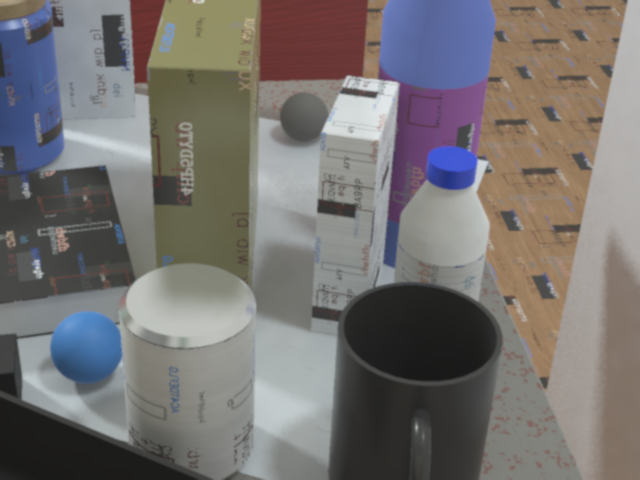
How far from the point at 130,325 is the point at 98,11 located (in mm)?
438

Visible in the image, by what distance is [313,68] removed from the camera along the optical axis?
1381 millimetres

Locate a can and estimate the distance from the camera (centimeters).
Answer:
[190,367], 58.4 centimeters

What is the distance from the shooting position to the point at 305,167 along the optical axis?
945 millimetres

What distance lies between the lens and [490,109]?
303.6 cm

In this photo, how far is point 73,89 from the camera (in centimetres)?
98.1

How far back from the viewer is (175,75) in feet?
2.120

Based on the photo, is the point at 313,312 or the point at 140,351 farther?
the point at 313,312

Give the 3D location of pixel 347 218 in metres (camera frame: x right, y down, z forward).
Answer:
(0.017, -0.014, 0.704)

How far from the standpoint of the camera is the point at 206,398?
599 millimetres

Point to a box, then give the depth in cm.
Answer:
(205, 133), 66.8 cm

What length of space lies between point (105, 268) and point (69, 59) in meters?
0.280

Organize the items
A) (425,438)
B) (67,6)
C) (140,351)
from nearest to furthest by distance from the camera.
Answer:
(425,438), (140,351), (67,6)

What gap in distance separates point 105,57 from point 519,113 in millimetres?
2188

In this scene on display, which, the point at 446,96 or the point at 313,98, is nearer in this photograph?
the point at 446,96

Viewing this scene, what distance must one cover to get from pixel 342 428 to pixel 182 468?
90 mm

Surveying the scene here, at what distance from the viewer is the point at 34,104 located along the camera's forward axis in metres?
0.885

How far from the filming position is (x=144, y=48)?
133.7 centimetres

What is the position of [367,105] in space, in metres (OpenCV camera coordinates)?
(0.030, -0.085, 0.706)
